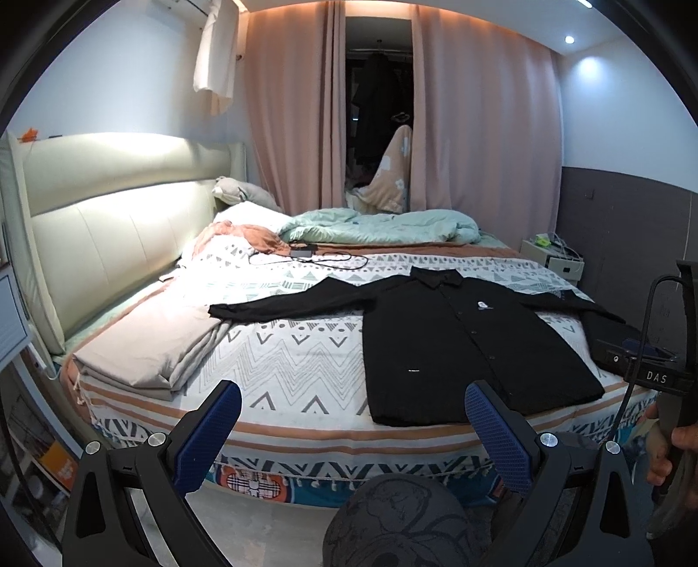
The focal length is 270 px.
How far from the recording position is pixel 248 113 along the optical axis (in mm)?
1532

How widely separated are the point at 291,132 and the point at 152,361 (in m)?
1.81

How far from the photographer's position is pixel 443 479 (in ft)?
1.27

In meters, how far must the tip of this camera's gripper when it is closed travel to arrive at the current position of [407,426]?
0.27

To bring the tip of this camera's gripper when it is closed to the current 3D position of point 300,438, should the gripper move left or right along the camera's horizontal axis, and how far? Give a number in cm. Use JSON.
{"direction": "left", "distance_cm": 7.1}

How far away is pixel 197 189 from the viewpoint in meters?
1.22

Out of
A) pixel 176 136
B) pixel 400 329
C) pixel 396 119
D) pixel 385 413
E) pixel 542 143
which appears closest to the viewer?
pixel 385 413

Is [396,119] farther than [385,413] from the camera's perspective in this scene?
Yes

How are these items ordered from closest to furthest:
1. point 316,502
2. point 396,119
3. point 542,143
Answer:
1. point 316,502
2. point 542,143
3. point 396,119

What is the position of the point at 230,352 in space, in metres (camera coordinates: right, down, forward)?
(-0.244, 0.100, 0.503)

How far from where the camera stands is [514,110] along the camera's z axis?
1375 millimetres

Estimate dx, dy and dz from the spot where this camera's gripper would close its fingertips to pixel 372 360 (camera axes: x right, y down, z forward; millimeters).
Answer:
(39, 70, 348)

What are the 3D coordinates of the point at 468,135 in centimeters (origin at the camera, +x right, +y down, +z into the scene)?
(84.7, -120.9, 152.4)

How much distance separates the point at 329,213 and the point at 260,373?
135.3 centimetres

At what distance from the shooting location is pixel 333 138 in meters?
1.61

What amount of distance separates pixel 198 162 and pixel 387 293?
4.349 ft

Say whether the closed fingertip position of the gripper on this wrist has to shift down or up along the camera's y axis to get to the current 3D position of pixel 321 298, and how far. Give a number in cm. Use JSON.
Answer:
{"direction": "up", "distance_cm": 4.7}

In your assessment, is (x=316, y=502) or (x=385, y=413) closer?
(x=385, y=413)

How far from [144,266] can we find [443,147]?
189.4 cm

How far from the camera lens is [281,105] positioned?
4.955ft

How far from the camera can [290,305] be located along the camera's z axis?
0.68m

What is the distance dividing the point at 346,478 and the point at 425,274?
2.311 ft

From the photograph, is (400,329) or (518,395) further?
(400,329)

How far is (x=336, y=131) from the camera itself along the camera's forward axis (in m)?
1.58

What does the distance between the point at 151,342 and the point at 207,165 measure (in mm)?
1339

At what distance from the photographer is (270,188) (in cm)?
180.4

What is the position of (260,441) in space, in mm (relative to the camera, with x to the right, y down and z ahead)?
(-133, 204, 342)
